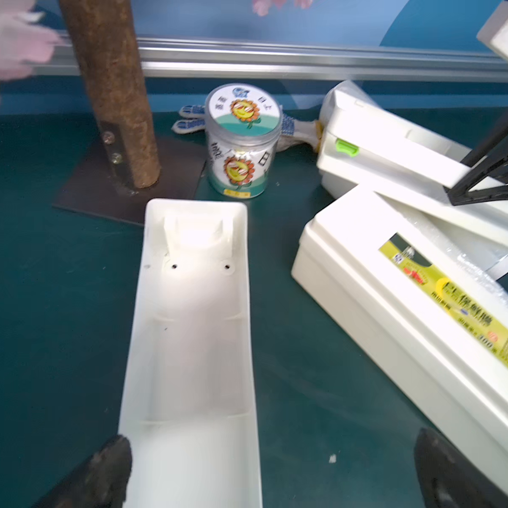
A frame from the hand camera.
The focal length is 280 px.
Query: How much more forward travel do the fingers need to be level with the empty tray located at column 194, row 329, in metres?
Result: about 0.152 metres
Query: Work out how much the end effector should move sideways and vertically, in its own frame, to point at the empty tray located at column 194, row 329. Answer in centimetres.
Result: left: 7.0 centimetres, down: 7.4 centimetres
